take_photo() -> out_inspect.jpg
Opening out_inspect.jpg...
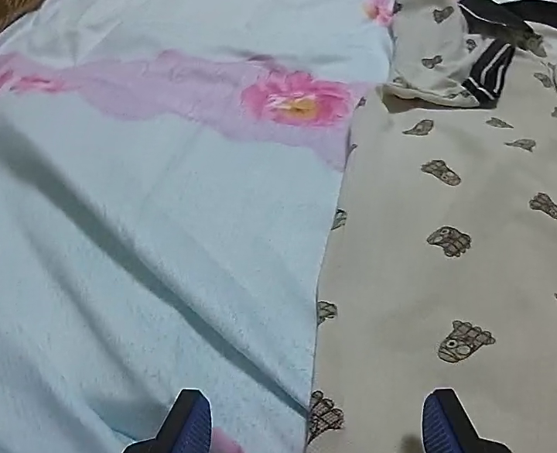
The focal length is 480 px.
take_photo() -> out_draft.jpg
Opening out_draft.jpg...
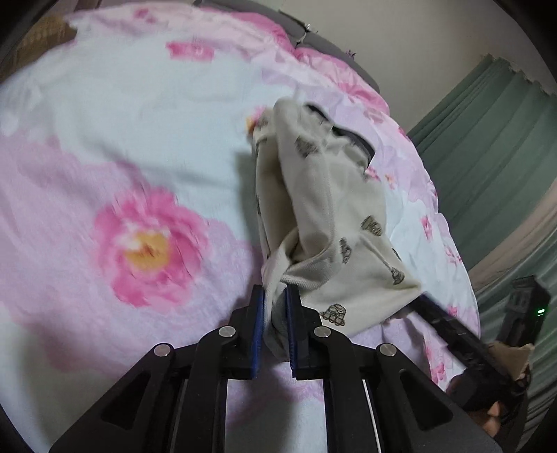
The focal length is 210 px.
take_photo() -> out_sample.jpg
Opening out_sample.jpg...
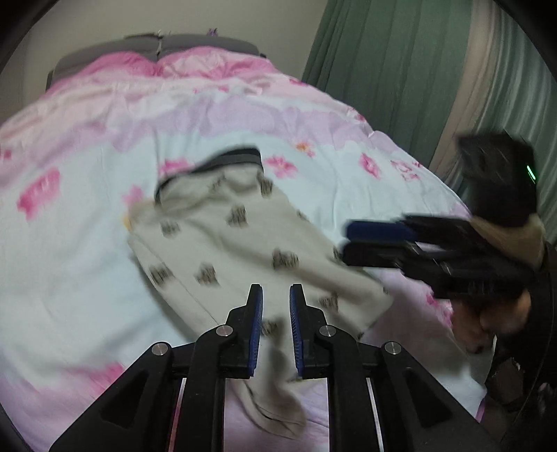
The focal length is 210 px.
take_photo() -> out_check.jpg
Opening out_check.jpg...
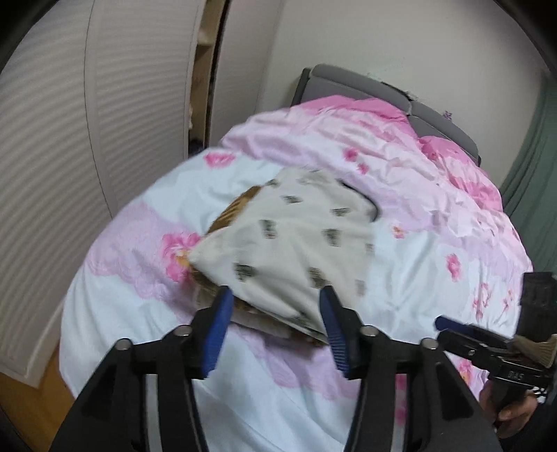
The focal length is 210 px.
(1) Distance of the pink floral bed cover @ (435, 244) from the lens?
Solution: ~14.4 in
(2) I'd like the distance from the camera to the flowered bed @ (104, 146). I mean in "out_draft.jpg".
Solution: ~4.1 in
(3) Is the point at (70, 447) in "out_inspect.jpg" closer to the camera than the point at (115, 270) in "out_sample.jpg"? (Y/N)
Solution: Y
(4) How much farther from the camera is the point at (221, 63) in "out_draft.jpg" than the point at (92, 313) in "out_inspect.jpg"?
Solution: 1.8 in
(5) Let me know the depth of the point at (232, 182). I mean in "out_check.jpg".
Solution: ~14.8 in
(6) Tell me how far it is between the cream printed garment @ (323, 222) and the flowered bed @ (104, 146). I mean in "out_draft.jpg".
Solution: ~6.2 in
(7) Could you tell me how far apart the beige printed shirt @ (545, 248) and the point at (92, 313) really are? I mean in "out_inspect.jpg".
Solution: ~7.7 in
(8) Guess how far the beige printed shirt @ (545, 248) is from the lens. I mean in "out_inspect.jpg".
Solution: ~7.7 in
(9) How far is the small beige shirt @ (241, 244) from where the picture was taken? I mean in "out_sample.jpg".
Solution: ~7.0 in
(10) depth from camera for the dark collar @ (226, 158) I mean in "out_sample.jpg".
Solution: ~8.6 in
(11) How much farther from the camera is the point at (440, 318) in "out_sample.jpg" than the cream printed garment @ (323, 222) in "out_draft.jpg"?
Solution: 3.8 in
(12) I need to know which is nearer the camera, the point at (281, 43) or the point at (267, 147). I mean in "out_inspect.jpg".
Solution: the point at (267, 147)
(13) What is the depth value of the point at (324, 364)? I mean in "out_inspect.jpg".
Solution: ~5.8 in
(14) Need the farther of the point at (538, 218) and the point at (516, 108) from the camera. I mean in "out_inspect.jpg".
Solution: the point at (516, 108)
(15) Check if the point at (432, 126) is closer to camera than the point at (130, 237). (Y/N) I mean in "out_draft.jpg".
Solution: N
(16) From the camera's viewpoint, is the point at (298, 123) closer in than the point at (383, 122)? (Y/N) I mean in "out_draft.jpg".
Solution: Y
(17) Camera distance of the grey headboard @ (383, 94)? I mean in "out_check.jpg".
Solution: ~52.2 in
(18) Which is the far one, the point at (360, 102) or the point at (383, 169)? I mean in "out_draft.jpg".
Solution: the point at (360, 102)
